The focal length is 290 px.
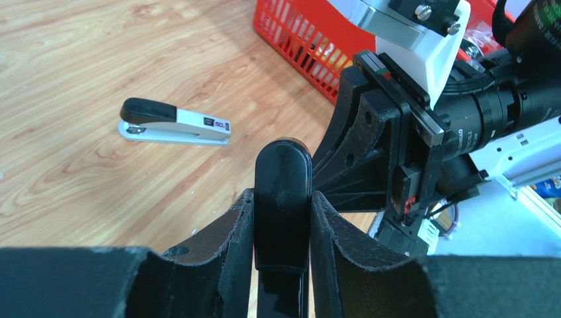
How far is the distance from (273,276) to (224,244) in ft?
0.222

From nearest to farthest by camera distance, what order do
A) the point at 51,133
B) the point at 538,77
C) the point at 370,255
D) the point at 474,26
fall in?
the point at 370,255, the point at 538,77, the point at 51,133, the point at 474,26

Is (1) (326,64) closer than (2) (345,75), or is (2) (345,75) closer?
(2) (345,75)

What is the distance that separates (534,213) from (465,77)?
2.597ft

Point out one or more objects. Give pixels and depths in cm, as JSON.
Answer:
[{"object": "white-and-black stapler", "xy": [175, 126], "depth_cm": 39.2}]

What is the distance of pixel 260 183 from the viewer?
131 millimetres

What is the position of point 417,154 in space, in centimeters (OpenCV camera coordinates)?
(8.2, -0.5, 17.6)

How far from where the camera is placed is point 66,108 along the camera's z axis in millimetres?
377

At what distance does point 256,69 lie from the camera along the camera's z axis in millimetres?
555

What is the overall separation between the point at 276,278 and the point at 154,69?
1.432ft

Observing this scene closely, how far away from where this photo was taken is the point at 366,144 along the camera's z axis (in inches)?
6.35

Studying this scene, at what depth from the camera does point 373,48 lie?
0.459m

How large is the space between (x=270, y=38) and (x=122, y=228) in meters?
0.442

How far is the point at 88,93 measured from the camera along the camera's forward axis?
1.307 ft

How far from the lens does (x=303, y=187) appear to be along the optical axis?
130 millimetres

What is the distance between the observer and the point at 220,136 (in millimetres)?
428

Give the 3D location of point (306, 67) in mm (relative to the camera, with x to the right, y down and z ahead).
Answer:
(42, -188, 573)

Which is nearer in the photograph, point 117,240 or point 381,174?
point 381,174
